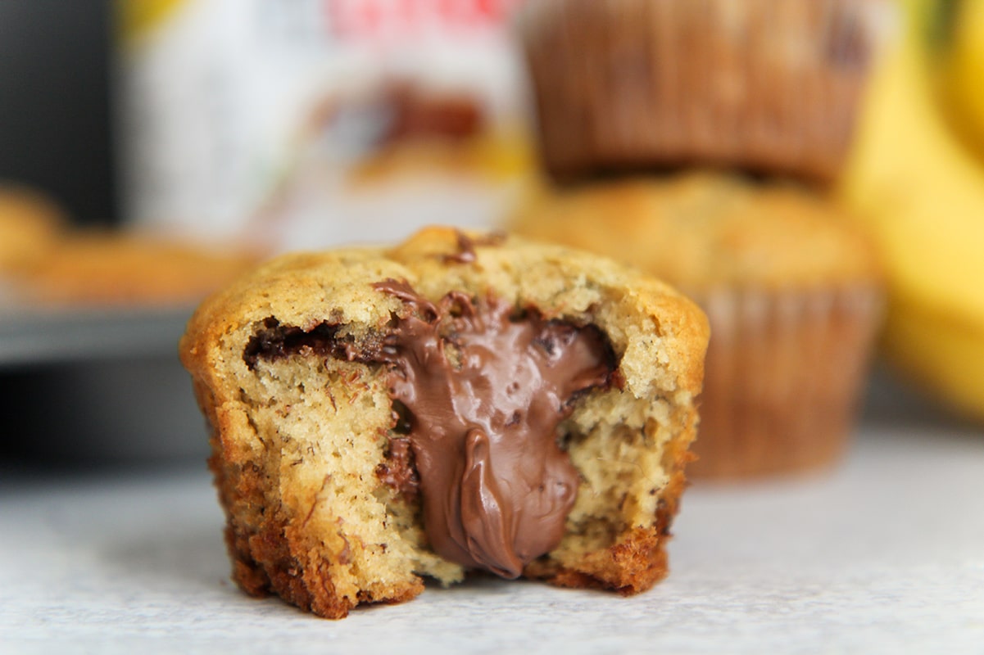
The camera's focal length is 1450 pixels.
### Range to the melted chocolate spread near [473, 418]? Use centimeters.
19.4

### Range to the muffin near [444, 417]? Use centimeters.
19.4

### Range to the surface at [973, 130]? Use centimeters.
29.5

### Range to the muffin in background near [749, 304]? Use centimeters.
25.4

### Range to the surface at [880, 111]? Use centimeters.
30.5

### Range to the surface at [149, 346]? Use centimeters.
24.8

